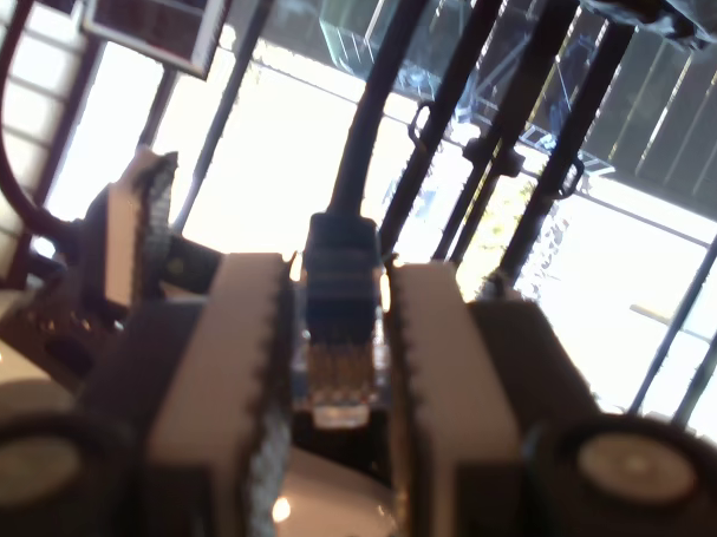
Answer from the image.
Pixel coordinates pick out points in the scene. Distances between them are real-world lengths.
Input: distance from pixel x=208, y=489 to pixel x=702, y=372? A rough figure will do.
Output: 3.6m
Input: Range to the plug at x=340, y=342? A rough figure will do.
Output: 0.1m
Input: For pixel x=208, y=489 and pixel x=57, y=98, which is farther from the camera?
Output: pixel x=57, y=98
